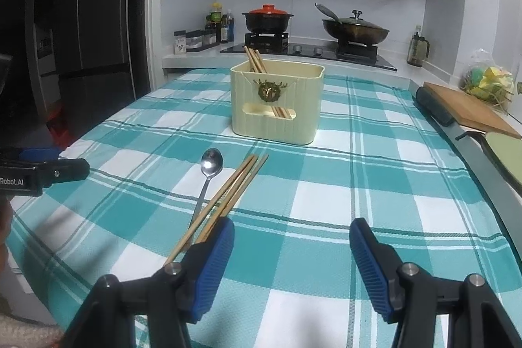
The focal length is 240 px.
Distance from camera: which is greater, the box located at (277, 101) or the wok located at (356, 30)?
Answer: wok
How wide should I open the fingers to get around the box located at (277, 101), in centimeters? Just the number.
Answer: 15.9
For my depth test, please say which of the red-lidded pot located at (267, 19) and the chopsticks located at (228, 204) is the farther object.
Answer: red-lidded pot
From this vantage point, how far off is the wooden cutting board located at (471, 109), in centimeters? Just the number.
Answer: 49.6
